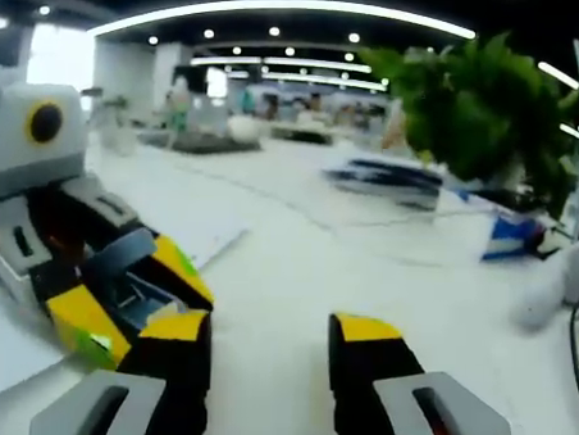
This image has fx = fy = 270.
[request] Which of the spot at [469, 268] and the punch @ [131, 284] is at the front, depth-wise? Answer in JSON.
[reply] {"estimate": "punch @ [131, 284]"}
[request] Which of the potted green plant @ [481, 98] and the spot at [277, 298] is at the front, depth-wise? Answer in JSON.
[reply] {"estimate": "spot at [277, 298]"}
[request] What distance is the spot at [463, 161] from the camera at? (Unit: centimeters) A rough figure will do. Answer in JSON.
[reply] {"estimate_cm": 28}
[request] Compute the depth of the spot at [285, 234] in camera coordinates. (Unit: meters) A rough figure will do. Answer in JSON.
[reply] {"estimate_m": 0.26}
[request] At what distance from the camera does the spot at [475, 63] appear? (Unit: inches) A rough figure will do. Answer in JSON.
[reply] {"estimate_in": 10}
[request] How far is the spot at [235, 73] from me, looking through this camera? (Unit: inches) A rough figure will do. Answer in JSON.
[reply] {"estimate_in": 189}
